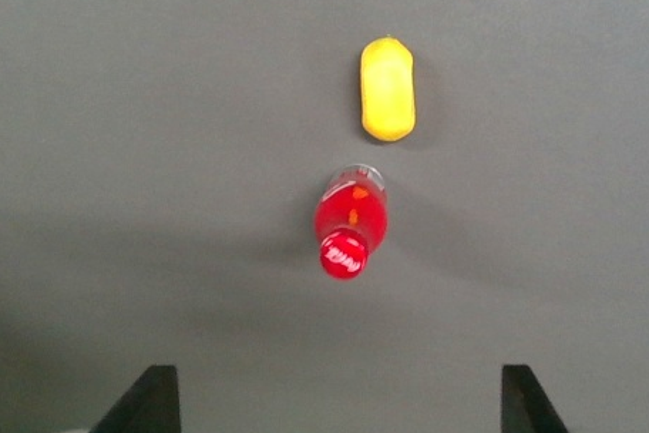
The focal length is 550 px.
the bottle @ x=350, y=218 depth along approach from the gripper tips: 0.195 m
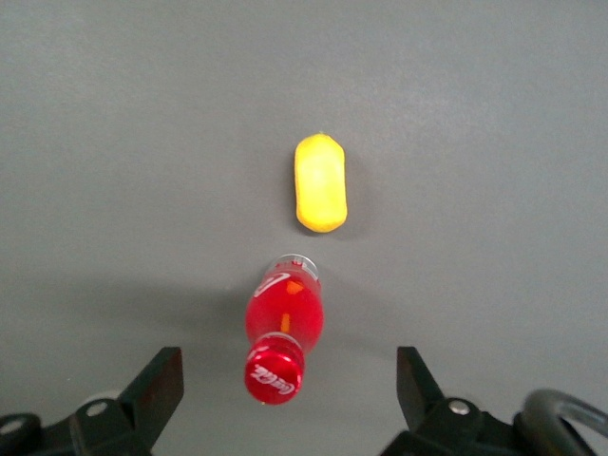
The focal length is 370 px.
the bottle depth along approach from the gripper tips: 0.050 m
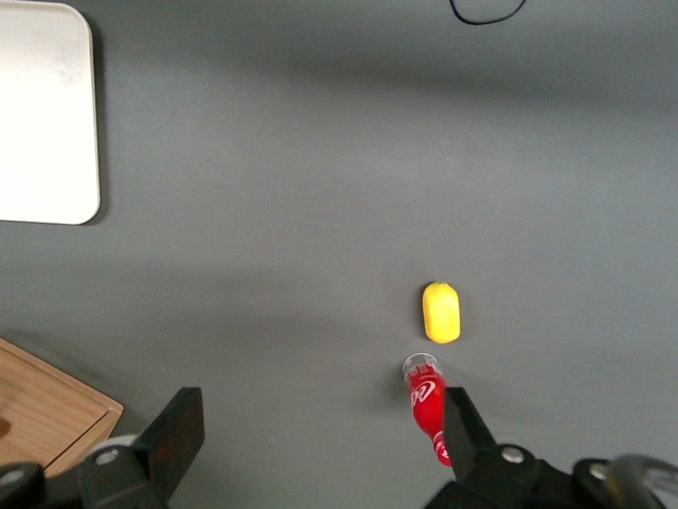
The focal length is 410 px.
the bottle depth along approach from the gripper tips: 0.350 m
